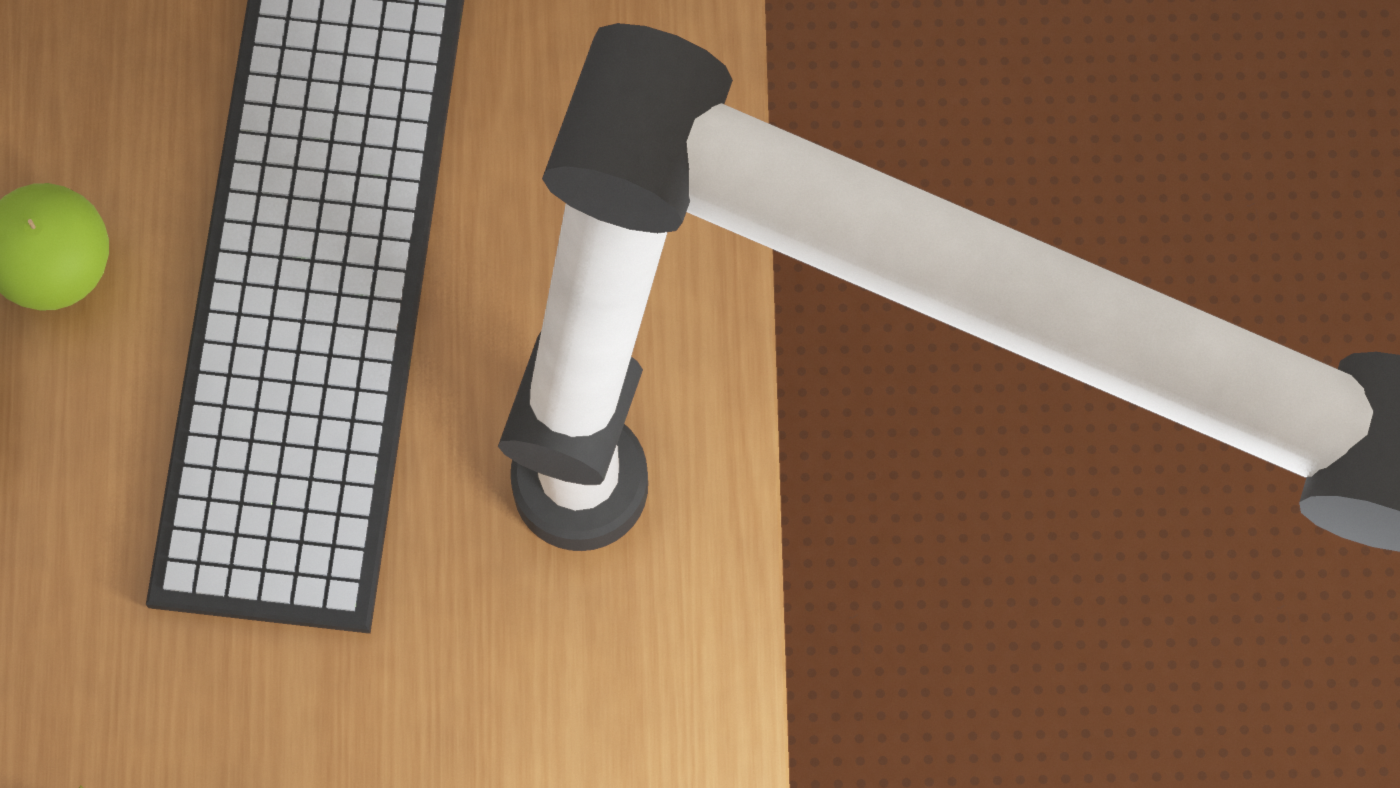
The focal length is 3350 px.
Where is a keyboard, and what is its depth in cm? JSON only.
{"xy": [307, 313], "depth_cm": 197.5}
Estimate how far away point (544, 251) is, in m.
2.005
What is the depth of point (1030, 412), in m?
2.753
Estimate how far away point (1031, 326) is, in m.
1.369
